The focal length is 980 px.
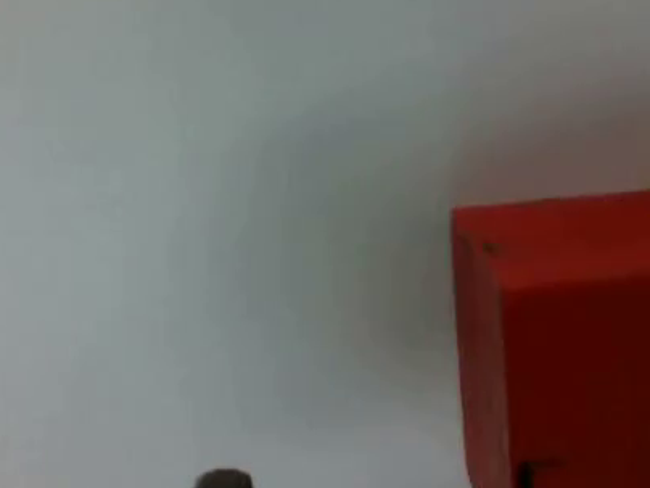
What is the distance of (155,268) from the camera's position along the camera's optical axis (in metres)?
0.174

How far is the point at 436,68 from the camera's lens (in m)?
0.168

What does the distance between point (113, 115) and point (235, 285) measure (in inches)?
1.44

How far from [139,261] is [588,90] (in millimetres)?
83

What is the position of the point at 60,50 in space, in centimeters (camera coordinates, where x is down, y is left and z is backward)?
(-3.2, 4.4, -16.5)

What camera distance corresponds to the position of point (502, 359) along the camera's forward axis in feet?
0.408

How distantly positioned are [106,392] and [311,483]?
4.2cm

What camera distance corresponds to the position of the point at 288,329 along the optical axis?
0.177m

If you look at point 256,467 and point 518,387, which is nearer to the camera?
point 518,387

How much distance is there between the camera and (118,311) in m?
0.176

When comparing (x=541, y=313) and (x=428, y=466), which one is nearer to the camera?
(x=541, y=313)

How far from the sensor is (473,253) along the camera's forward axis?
0.145 meters

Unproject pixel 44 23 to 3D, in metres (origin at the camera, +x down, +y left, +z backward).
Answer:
(-0.037, 0.047, -0.164)

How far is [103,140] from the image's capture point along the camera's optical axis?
0.554 ft

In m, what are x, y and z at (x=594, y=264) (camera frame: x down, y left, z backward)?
(0.003, -0.034, -0.126)

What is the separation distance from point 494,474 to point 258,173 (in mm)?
65

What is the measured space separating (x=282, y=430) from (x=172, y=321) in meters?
0.029

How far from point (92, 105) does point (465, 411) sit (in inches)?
3.29

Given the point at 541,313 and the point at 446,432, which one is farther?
the point at 446,432

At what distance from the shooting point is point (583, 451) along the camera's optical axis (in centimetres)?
12.6

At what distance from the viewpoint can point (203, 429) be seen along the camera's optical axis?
18.1 cm
